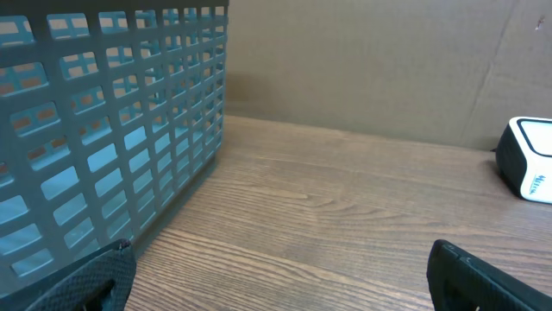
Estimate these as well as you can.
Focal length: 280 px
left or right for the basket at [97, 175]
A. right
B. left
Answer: B. left
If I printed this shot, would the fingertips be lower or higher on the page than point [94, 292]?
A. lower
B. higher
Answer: B. higher
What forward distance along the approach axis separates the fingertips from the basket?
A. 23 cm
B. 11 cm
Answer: B. 11 cm
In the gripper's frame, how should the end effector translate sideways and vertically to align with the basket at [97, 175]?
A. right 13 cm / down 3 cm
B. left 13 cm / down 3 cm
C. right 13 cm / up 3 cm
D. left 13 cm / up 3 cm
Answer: B. left 13 cm / down 3 cm
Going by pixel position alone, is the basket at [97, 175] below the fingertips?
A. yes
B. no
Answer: B. no
